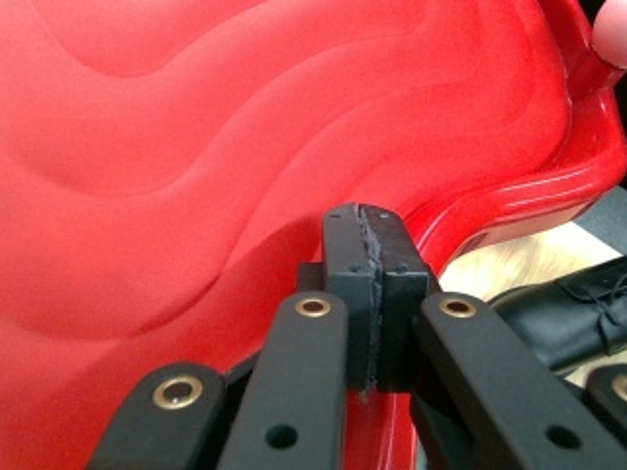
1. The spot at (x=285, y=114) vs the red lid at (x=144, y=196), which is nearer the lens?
red lid at (x=144, y=196)
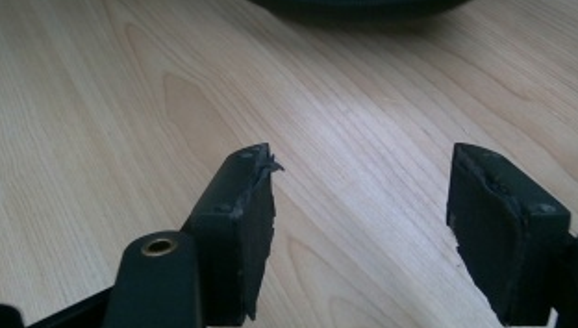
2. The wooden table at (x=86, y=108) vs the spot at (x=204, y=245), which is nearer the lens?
spot at (x=204, y=245)
